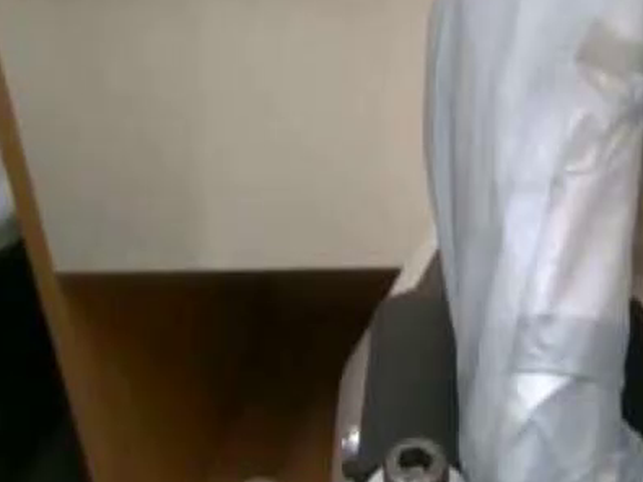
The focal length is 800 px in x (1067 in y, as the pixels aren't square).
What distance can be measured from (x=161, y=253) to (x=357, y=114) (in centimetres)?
13.0

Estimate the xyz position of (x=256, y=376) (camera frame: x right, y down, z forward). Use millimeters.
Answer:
(-57, 93, 739)

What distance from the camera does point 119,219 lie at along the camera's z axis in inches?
17.35

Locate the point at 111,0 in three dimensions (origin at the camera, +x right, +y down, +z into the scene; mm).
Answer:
(-97, -85, 391)

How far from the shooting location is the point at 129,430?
53.8cm

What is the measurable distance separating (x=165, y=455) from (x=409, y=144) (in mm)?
297

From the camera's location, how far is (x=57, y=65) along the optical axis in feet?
1.355

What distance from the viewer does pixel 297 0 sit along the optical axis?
36.5cm

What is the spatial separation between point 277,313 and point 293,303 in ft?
0.062

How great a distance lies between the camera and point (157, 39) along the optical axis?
39.2 centimetres

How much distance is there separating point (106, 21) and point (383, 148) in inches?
5.49

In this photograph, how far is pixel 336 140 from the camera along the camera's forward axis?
388mm

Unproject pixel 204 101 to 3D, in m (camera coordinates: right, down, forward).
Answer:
(-0.056, -0.051, 0.399)

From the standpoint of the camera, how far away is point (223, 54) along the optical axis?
0.386m

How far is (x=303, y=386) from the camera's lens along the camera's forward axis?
0.724 meters

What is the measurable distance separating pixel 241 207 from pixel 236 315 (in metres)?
0.307

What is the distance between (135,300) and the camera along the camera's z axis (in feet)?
1.799
